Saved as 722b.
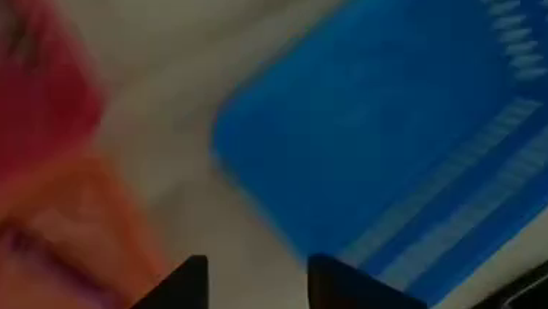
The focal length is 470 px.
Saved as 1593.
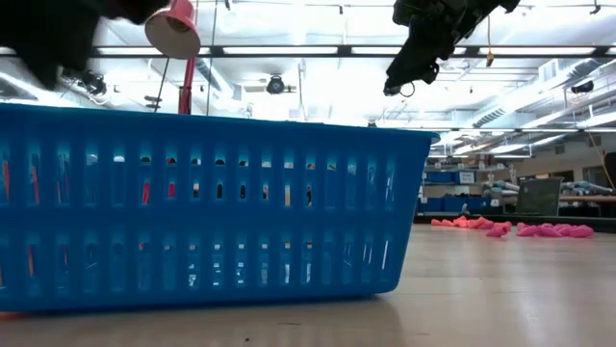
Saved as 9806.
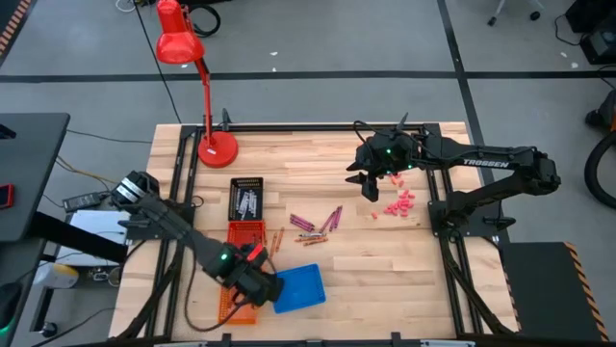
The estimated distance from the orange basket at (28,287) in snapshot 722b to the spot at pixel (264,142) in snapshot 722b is 12 cm.
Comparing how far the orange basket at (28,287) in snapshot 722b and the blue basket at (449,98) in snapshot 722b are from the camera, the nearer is the orange basket.
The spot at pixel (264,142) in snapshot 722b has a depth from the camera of 21 cm.
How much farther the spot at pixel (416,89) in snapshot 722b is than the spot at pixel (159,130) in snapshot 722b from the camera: 4 cm.
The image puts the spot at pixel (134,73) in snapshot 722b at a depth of 18 cm.
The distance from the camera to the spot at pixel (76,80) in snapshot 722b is 17 cm.
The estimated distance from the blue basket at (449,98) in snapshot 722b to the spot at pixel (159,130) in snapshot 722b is 14 cm.
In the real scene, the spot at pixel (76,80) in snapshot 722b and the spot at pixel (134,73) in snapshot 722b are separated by 2 cm, point to point.
